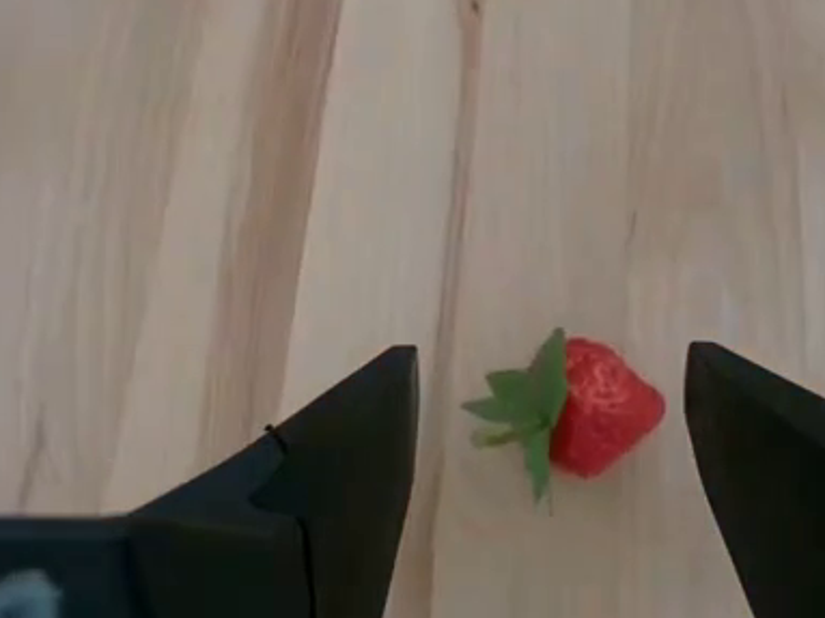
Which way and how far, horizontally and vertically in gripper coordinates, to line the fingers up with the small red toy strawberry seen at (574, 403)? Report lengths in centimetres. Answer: The gripper should go 1.0 centimetres to the right and 3.1 centimetres down.
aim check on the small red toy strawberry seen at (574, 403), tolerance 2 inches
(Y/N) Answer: Y.
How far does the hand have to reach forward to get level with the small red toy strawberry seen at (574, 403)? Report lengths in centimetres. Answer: Something like 3.9 centimetres.
